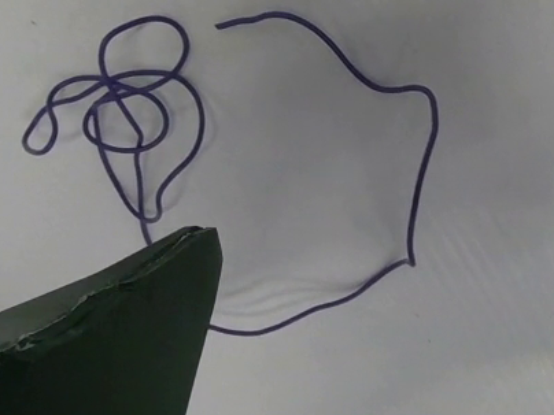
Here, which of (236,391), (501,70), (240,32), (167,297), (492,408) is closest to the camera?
(167,297)

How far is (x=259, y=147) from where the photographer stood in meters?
0.200

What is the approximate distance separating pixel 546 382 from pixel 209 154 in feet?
0.457

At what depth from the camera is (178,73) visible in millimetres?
200

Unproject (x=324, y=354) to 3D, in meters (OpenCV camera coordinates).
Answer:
(0.018, 0.055, 0.227)

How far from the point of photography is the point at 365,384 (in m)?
0.226

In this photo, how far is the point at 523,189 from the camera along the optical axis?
169 mm

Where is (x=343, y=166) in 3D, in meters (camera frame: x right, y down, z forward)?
(0.022, -0.013, 0.191)

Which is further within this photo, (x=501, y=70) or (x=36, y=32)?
(x=36, y=32)

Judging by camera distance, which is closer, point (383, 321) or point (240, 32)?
point (240, 32)

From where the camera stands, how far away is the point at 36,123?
0.766 ft

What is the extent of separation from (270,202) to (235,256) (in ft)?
0.093

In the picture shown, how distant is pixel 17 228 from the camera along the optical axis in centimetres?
26.1

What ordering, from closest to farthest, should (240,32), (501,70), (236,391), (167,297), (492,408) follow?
(167,297) → (501,70) → (240,32) → (492,408) → (236,391)

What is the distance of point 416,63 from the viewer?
0.167 meters

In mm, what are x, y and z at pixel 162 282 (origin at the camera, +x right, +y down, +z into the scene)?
(-21, 14, 122)

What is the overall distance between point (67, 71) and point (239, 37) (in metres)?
0.067

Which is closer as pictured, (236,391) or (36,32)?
(36,32)

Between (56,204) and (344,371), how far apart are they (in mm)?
127

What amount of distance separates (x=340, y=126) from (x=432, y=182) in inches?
1.32

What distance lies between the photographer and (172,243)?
13.4 centimetres

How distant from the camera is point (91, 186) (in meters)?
0.236

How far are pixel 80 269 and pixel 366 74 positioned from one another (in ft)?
0.480
